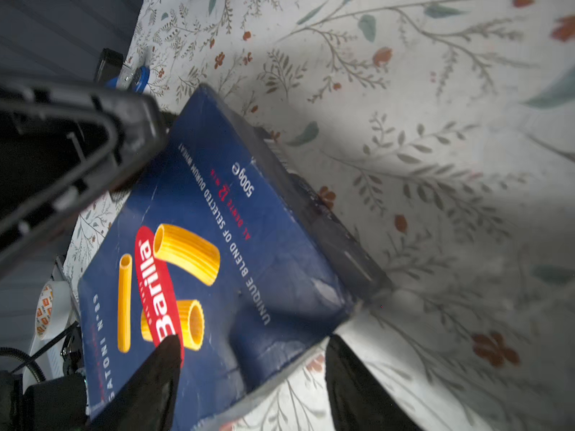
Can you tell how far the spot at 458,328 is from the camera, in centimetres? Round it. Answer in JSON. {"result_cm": 13}
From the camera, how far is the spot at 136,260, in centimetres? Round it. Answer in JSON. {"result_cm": 15}
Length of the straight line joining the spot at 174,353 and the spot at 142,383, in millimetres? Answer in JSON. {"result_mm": 15}
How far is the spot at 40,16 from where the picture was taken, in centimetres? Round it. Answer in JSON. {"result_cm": 33}
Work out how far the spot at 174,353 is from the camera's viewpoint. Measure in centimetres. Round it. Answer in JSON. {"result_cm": 8}
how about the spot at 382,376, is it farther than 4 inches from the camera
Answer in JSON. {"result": true}
